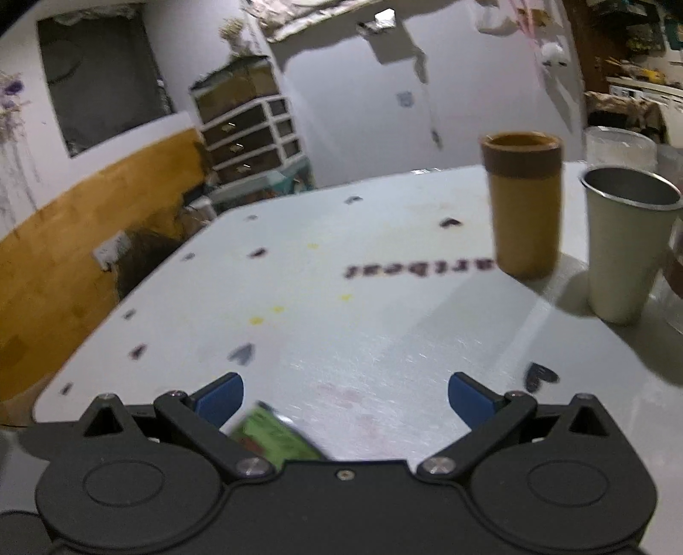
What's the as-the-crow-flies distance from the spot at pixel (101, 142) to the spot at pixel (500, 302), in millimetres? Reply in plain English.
The Euclidean distance from the spot at pixel (101, 142) to the spot at pixel (500, 302) measures 1468 millimetres.
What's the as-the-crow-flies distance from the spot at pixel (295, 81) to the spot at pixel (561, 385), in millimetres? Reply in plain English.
The Euclidean distance from the spot at pixel (295, 81) to the spot at pixel (561, 385) measures 1297 millimetres.
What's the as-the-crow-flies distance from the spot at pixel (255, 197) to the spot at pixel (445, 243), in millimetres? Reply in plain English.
The Euclidean distance from the spot at pixel (255, 197) to the spot at pixel (445, 243) measures 933 millimetres.
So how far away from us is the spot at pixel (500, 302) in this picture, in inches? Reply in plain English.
The spot at pixel (500, 302) appears at a camera distance of 9.4 inches.
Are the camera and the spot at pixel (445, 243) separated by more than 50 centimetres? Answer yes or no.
No
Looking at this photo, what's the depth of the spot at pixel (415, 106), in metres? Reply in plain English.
Relative to the camera, the spot at pixel (415, 106) sits at a depth of 0.973 metres.
